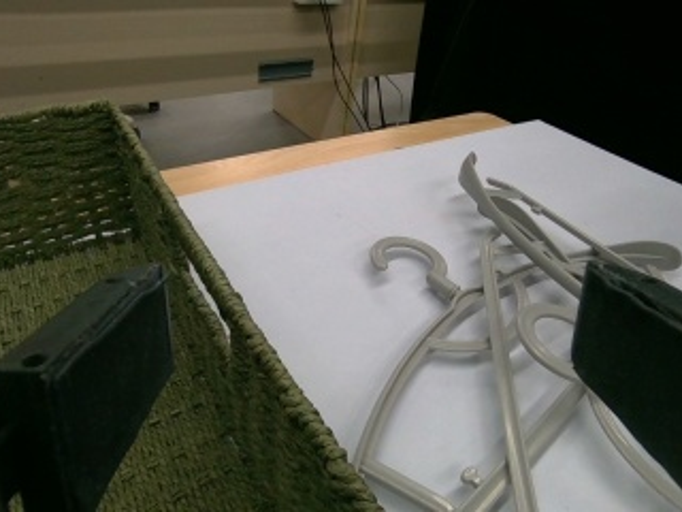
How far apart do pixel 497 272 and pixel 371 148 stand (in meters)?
0.272

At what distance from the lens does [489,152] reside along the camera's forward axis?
0.614 meters

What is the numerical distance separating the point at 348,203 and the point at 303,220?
5.8 centimetres

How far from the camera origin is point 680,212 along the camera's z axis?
53.3 centimetres

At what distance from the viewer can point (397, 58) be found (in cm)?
172.4

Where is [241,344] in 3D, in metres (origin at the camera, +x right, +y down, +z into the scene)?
(-0.037, 0.033, 0.169)

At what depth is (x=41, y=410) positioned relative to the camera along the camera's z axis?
2.20 inches

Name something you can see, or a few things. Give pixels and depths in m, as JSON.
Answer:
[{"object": "green woven basket", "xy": [3, 214], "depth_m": 0.311}]

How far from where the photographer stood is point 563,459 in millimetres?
269

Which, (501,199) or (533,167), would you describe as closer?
(501,199)

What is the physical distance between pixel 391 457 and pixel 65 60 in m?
1.354

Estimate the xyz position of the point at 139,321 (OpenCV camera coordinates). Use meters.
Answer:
(-0.034, 0.011, 0.076)

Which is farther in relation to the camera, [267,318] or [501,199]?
[501,199]

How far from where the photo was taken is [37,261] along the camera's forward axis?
1.099ft

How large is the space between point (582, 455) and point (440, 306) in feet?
0.439

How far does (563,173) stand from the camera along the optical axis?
1.922ft

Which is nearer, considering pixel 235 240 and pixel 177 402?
pixel 177 402

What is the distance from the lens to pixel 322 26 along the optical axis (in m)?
1.532
